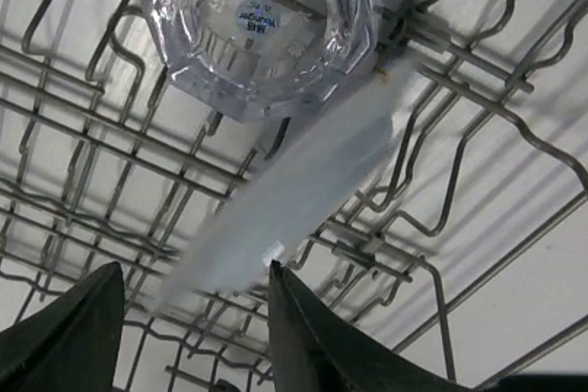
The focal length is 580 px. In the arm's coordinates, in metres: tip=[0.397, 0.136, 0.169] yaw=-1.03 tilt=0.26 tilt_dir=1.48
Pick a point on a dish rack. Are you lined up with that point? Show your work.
Dish rack: at (3, 146)
Where the gripper would land: (274, 32)
Error right in the picture ≈ -0.154 m
Error up in the picture ≈ -0.080 m
Picture right, in the arm's axes = (cos(yaw), sin(yaw)) = (cos(-1.03), sin(-1.03)) = (0.515, -0.857)
Picture up, in the arm's axes = (-sin(yaw), cos(yaw)) = (0.857, 0.515)
Move = error right * picture right + error up * picture up = -0.154 * (0.515, -0.857) + (-0.080) * (0.857, 0.515) = (-0.148, 0.091) m
Target = tip + move = (0.397, 0.136) + (-0.148, 0.091) = (0.249, 0.227) m
Distance to move = sqrt((-0.148)^2 + 0.091^2) = 0.174 m
Lined up (within 0.02 m)? 0.174 >= 0.02, so no
